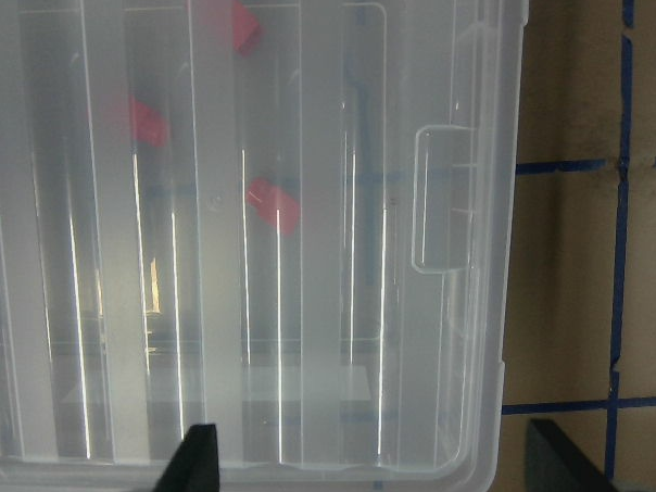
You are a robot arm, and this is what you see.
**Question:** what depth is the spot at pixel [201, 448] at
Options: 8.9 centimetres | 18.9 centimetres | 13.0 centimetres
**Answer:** 13.0 centimetres

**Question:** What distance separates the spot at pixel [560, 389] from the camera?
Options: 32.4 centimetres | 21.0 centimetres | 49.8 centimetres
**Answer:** 49.8 centimetres

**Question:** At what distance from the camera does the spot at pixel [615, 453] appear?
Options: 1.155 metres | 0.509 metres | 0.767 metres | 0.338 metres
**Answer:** 0.509 metres

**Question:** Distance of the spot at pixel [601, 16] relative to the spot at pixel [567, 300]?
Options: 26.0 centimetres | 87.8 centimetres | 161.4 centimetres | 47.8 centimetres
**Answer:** 26.0 centimetres

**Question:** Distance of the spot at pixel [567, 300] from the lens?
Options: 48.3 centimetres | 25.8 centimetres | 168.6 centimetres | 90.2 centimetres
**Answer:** 48.3 centimetres

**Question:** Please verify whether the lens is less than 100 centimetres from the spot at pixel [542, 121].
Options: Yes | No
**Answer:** Yes

